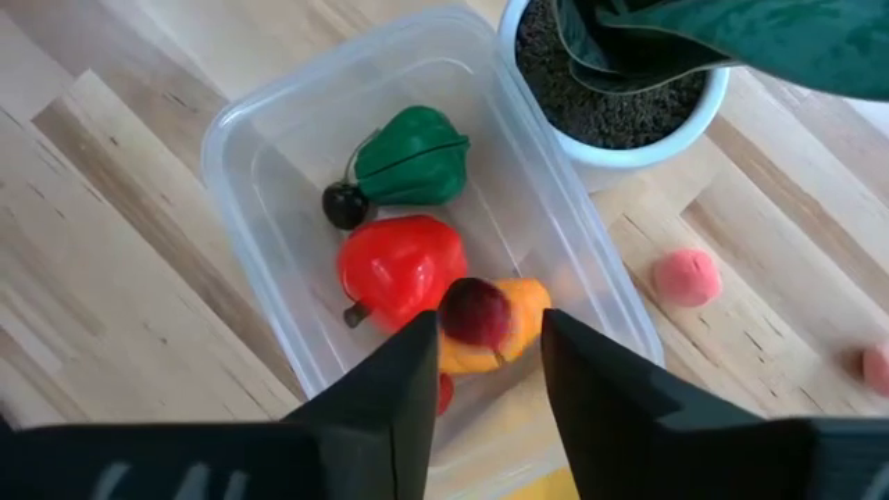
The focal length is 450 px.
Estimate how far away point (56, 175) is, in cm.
24.8
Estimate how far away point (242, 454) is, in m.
0.036
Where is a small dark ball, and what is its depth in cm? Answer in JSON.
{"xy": [343, 200], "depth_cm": 22.6}
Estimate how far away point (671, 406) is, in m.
0.061
